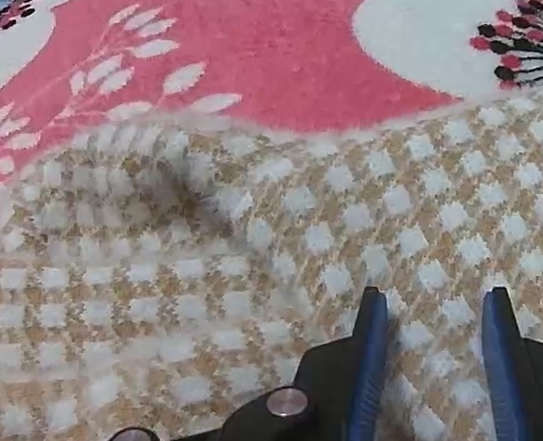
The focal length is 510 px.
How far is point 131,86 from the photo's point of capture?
231 mm

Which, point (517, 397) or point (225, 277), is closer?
point (517, 397)

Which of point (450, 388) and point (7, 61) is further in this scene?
point (7, 61)

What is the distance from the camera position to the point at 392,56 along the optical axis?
0.226m

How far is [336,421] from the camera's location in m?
0.082

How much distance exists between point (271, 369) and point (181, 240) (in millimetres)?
49

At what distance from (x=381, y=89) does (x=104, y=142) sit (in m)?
0.122

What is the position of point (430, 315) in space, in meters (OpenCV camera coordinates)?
(0.037, 0.023, 0.116)

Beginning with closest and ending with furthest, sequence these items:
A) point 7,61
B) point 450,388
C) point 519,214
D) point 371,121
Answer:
point 450,388
point 519,214
point 371,121
point 7,61

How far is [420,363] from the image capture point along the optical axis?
0.111 m

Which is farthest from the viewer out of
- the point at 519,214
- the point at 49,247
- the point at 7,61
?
the point at 7,61

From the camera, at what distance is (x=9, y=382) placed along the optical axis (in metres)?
0.126

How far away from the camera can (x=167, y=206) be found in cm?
15.6

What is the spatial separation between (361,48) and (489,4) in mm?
86

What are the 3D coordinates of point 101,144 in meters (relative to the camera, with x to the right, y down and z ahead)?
(-0.056, -0.023, 0.158)

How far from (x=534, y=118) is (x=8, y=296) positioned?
0.569ft

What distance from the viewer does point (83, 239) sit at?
0.156 metres

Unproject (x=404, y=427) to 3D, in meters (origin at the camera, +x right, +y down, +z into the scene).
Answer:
(0.027, 0.047, 0.106)

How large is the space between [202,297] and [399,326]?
5.5cm

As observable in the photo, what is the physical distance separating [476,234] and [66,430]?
120mm

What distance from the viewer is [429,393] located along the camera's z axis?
0.106 m

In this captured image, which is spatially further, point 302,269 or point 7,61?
point 7,61

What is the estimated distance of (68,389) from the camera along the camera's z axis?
0.127m
